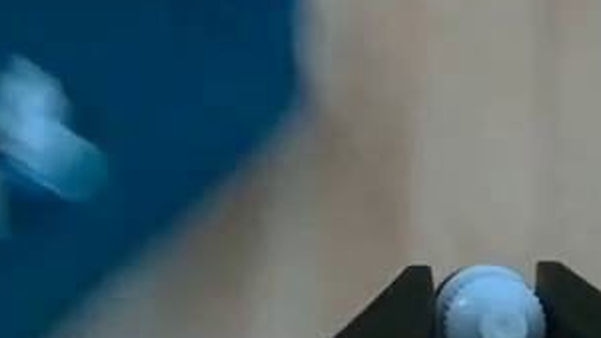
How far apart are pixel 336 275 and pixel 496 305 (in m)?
0.12

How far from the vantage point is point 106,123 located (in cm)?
24.6

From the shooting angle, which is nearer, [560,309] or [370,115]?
[560,309]

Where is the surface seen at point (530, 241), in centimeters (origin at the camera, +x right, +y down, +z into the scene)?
(7.4, 2.3, 20.0)

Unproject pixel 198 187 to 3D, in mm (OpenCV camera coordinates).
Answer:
(-33, 6, 228)

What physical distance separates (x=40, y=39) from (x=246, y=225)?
111 mm

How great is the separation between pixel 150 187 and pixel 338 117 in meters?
0.07

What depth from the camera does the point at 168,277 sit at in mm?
220

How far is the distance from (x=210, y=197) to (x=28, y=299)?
6.4 centimetres

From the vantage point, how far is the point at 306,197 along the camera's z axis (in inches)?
8.71

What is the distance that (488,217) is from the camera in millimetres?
206

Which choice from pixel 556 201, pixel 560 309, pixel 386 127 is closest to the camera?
pixel 560 309

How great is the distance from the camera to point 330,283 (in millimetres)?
208

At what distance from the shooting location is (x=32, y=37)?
0.873 feet

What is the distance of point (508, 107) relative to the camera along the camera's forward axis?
8.63 inches

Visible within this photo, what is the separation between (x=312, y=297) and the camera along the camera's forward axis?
8.18 inches

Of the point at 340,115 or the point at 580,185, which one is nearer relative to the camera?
the point at 580,185

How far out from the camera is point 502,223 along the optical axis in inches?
8.04

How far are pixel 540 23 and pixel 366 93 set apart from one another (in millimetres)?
70

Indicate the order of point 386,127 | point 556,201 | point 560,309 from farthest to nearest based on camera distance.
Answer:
point 386,127
point 556,201
point 560,309

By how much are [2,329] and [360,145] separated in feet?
0.41

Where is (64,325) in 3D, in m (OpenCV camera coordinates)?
(-0.072, 0.049, 0.219)

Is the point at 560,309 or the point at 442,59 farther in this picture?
the point at 442,59
